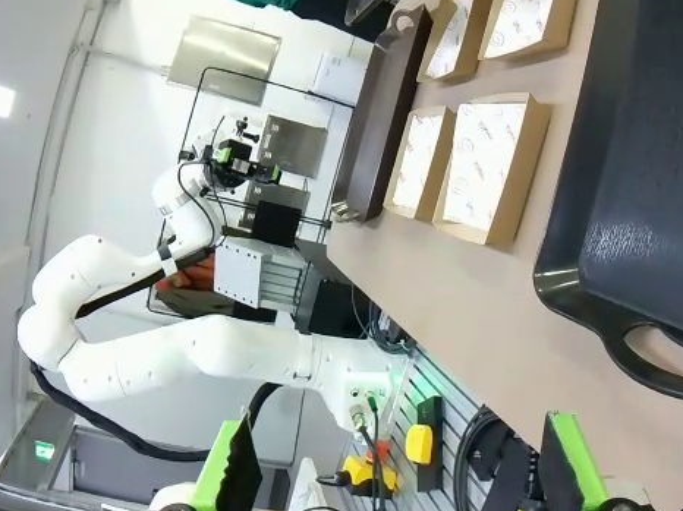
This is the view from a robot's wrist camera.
[request] Along the viewing direction, how far away is the surface at x=373, y=444? A rough figure will do. Write numbers in words.
[reply] ninety-two centimetres
[request] How far away from the viewer does the surface at x=270, y=293 sit? A rough figure will do. Write numbers in words.
[reply] two hundred eleven centimetres
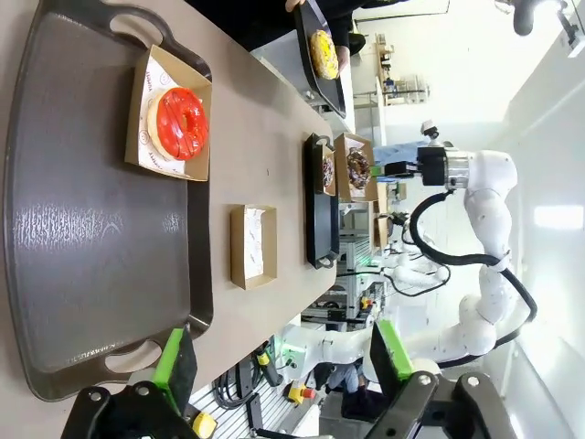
[request] Along the viewing direction, how far away is the surface at x=216, y=152? A rough figure will do. Write numbers in words.
[reply] fifty-one centimetres
[request] How far away from the viewer does the surface at x=566, y=199 sit? A rough figure will do. Write numbers in words.
[reply] two hundred twenty-six centimetres
